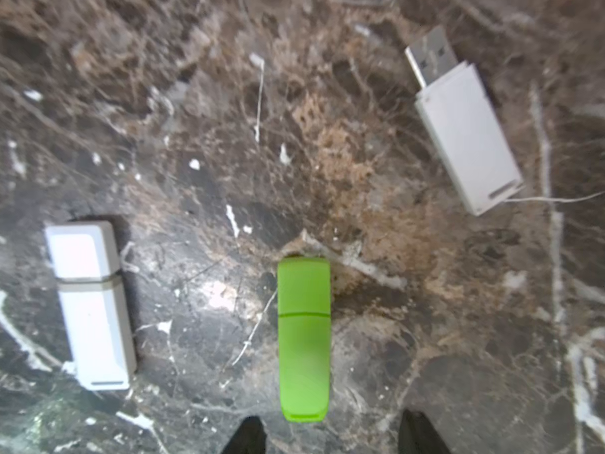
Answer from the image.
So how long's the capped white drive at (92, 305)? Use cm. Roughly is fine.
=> ~6 centimetres
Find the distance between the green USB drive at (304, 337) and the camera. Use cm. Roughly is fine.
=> ~12 centimetres
